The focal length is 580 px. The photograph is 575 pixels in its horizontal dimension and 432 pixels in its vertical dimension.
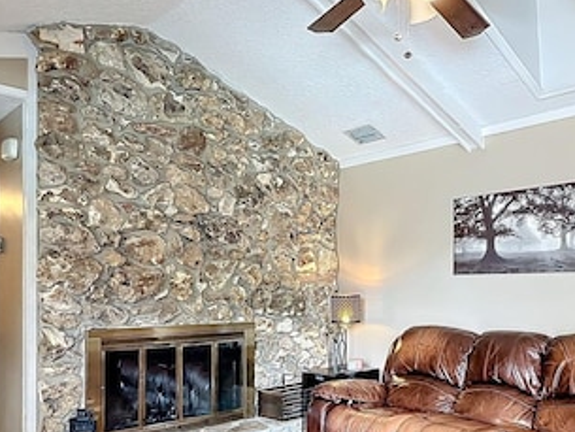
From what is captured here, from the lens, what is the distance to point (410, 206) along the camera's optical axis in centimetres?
461

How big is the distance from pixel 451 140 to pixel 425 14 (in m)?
1.86

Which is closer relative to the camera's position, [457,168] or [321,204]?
[457,168]

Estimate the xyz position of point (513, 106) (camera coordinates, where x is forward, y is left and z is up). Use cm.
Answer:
(379, -152, 73)

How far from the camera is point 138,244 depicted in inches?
160

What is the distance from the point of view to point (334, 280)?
525cm

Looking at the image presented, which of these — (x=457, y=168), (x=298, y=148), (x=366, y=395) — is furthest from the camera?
(x=298, y=148)

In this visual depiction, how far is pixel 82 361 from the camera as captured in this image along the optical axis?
377 cm

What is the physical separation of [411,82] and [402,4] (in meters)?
1.31

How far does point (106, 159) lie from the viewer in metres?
4.01

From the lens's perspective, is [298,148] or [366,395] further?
[298,148]

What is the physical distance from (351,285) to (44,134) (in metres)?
2.60

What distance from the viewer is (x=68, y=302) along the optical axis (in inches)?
147

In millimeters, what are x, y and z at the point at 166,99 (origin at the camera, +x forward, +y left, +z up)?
(4350, 798, 783)

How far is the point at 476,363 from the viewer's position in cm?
356

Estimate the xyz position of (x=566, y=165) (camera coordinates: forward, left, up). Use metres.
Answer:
(3.57, -1.81, 0.34)

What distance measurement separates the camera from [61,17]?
3854mm

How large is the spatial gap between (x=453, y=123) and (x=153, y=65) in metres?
2.10

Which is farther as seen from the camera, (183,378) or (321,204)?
(321,204)

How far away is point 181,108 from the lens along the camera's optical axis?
174 inches

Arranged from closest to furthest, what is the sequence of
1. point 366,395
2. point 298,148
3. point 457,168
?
point 366,395, point 457,168, point 298,148

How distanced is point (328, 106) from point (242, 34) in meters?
0.86

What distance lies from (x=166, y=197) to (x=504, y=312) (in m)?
2.48
